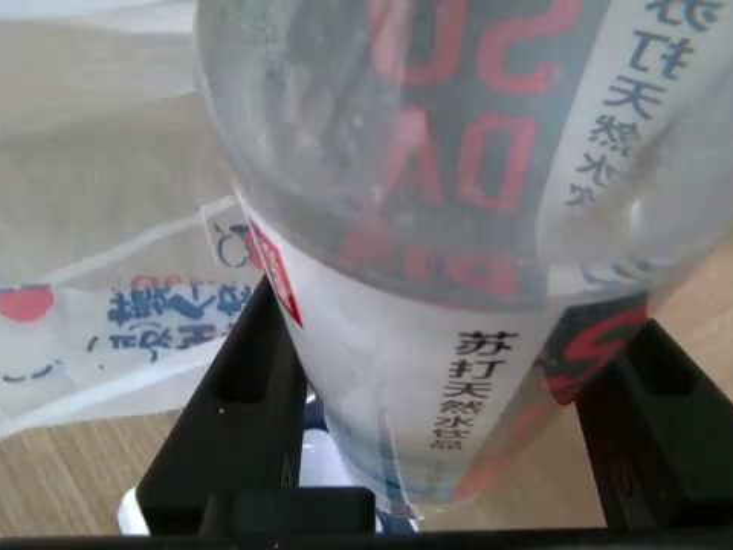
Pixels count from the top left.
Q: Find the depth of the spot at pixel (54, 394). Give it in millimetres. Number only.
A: 217
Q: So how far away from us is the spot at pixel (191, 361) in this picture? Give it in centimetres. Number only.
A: 22.4
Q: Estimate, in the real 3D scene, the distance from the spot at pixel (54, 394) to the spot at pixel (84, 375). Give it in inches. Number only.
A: 0.7
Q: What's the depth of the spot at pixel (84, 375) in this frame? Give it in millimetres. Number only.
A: 234
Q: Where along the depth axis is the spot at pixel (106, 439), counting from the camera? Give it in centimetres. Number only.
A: 27.5
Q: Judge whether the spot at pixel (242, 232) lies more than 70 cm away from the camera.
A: Nope.
